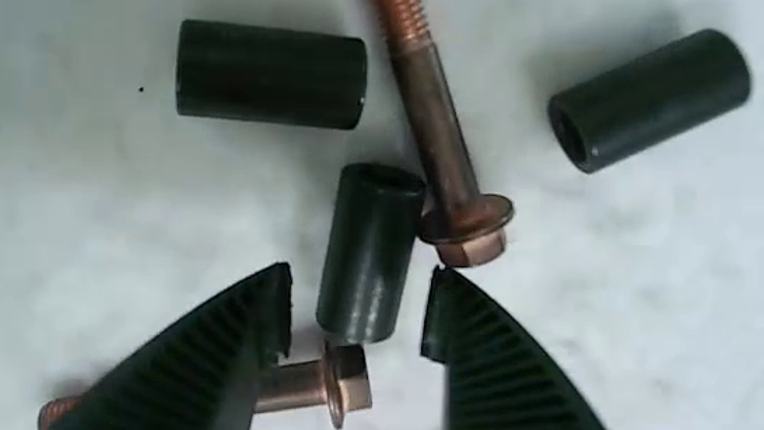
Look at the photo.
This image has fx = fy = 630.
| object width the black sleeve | 0.7 inches. |
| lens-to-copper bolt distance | 4.9 inches. |
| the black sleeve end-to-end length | 1.5 inches. |
